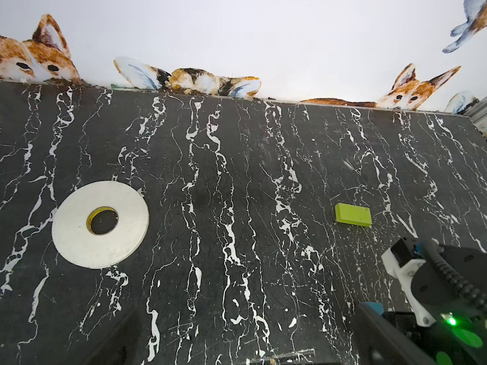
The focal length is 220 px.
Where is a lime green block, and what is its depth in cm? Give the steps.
Location: (349, 214)
Edges: (335, 211), (371, 217)
Span in the image = √((371 − 335)² + (217 − 211)²) = 36 px
True span ≈ 6.5 cm
Depth = focal length × true span / span in the image = 220 × 6.5 / 36 = 39.7 cm
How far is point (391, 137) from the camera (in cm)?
51.3
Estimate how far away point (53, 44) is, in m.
0.382
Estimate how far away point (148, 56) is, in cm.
41.7
